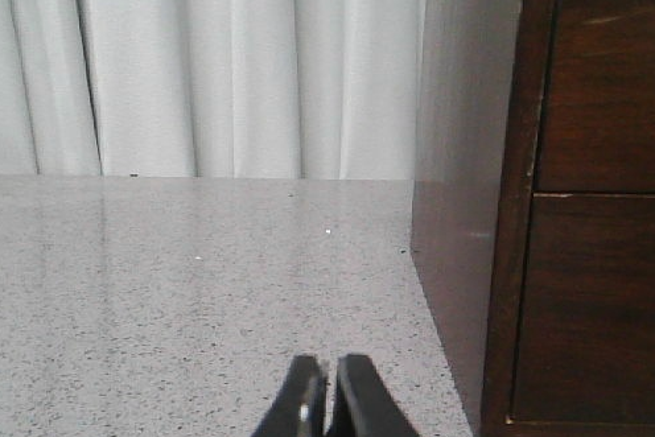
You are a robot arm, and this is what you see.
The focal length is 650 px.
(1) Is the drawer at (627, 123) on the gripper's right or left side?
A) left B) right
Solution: B
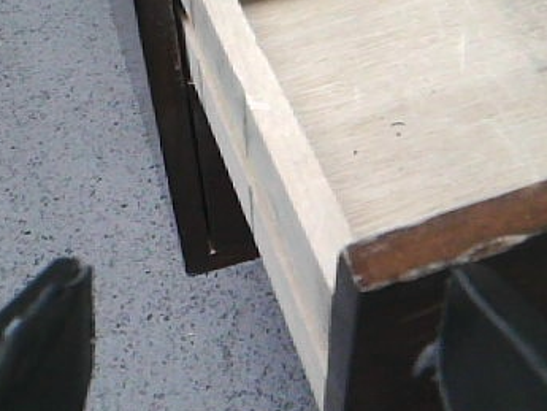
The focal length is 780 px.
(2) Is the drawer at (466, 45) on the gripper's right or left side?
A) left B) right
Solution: B
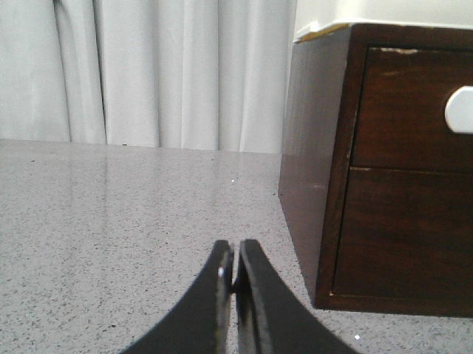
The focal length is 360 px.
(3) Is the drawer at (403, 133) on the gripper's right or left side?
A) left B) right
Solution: B
